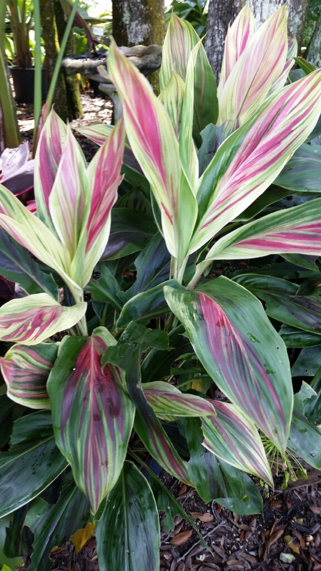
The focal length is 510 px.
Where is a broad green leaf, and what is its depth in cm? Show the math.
Location: (156, 151)
Endpoints: (113, 44), (185, 256)
Size in pixels = √((185 − 113)² + (256 − 44)²) = 224 px
Actual size ≈ 35.5 cm
Depth = focal length × actual size ÷ size in pixels = 510 × 35.5 ÷ 224 = 80.8 cm
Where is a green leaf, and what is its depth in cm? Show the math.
Location: (238, 352)
Endpoints: (199, 288), (288, 434)
Size in pixels = √((288 − 199)² + (434 − 288)²) = 171 px
Actual size ≈ 25.3 cm
Depth = focal length × actual size ÷ size in pixels = 510 × 25.3 ÷ 171 = 75.5 cm
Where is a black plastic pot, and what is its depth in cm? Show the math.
Location: (26, 84)
Endpoints: (14, 66), (42, 100)
Size in pixels = √((42 − 14)² + (100 − 66)²) = 44 px
Actual size ≈ 37.0 cm
Depth = focal length × actual size ÷ size in pixels = 510 × 37.0 ÷ 44 = 428.9 cm
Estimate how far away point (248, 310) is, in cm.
79.9
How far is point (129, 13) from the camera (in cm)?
234.1
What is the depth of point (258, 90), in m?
1.12
